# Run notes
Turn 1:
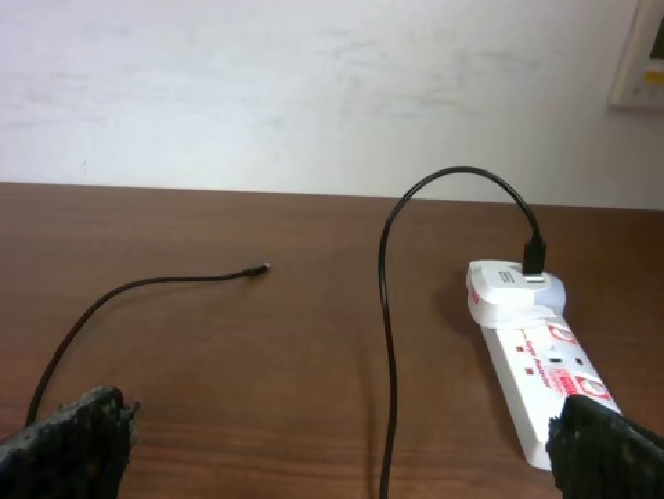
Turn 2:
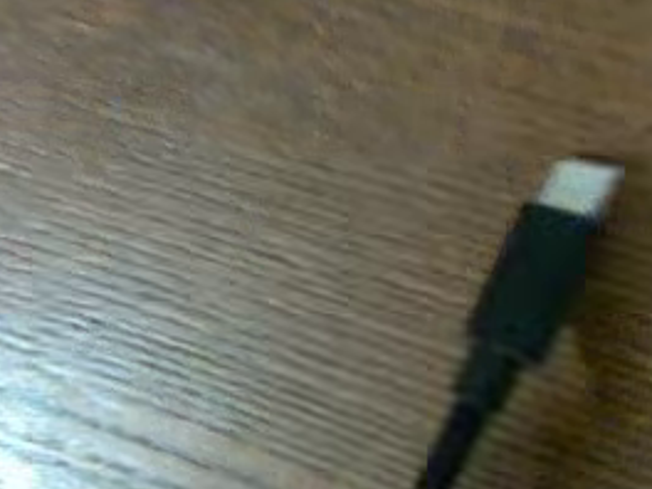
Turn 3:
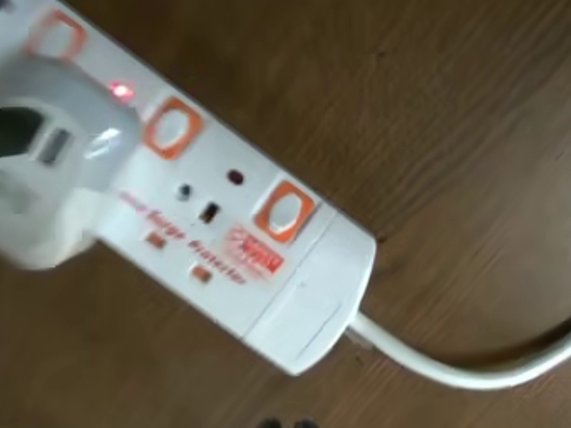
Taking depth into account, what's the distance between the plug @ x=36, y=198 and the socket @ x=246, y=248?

7.7 centimeters

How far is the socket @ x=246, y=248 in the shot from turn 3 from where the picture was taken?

21.3 centimeters

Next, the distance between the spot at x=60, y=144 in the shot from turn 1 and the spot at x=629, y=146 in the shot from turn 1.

75.3 centimeters

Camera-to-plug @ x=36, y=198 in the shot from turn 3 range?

18.2 centimeters

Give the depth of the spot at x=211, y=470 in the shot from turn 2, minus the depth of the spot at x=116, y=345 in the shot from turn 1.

-23.6 centimeters

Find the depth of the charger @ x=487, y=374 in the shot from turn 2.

10.0 centimeters

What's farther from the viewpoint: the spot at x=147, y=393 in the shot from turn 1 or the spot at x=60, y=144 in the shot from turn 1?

The spot at x=60, y=144 in the shot from turn 1

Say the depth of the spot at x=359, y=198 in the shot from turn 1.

61.7 centimeters

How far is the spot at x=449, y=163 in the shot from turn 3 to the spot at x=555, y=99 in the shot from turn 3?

4.9 centimeters

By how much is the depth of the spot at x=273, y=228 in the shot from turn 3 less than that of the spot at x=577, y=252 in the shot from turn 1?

29.4 centimeters

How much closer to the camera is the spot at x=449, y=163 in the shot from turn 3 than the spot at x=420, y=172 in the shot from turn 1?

37.3 centimeters

